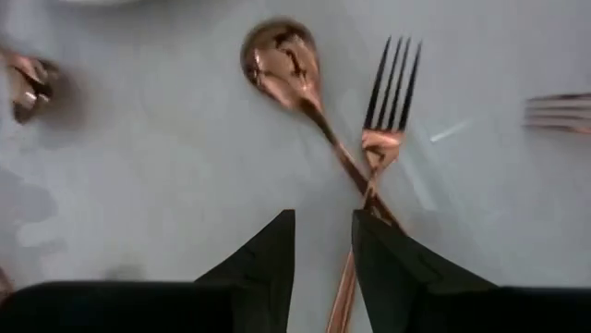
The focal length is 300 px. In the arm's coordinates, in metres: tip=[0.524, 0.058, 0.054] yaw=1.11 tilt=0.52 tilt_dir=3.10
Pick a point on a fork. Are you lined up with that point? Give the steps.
Fork: pixel (559, 112)
Going straight down, the gripper lands at: (338, 212)
Gap right in the picture ≈ 0.109 m
Gap up in the picture ≈ 0.050 m
Picture right, in the arm's axes = (cos(yaw), sin(yaw)) = (cos(1.11), sin(1.11)) = (0.445, 0.896)
Picture up, in the arm's axes = (-sin(yaw), cos(yaw)) = (-0.896, 0.445)
Move = gap right × picture right + gap up × picture up = 0.109 × (0.445, 0.896) + 0.050 × (-0.896, 0.445) = (0.004, 0.120) m
New position = tip + move = (0.524, 0.058) + (0.004, 0.120) = (0.528, 0.178) m
Length of the move = √(0.004² + 0.120²) = 0.120 m
Lined up (within 0.02 m)? 0.120 ≥ 0.02, so no
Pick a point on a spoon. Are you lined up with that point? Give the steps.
Spoon: pixel (33, 74)
Going straight down, the gripper lands at: (338, 212)
Gap right in the picture ≈ -0.192 m
Gap up in the picture ≈ 0.087 m
Picture right, in the arm's axes = (cos(yaw), sin(yaw)) = (cos(1.11), sin(1.11)) = (0.445, 0.896)
Picture up, in the arm's axes = (-sin(yaw), cos(yaw)) = (-0.896, 0.445)
Move = gap right × picture right + gap up × picture up = -0.192 × (0.445, 0.896) + 0.087 × (-0.896, 0.445) = (-0.163, -0.133) m
New position = tip + move = (0.524, 0.058) + (-0.163, -0.133) = (0.361, -0.075) m
Length of the move = √((-0.163)² + (-0.133)²) = 0.210 m
Lined up (within 0.02 m)? 0.210 ≥ 0.02, so no
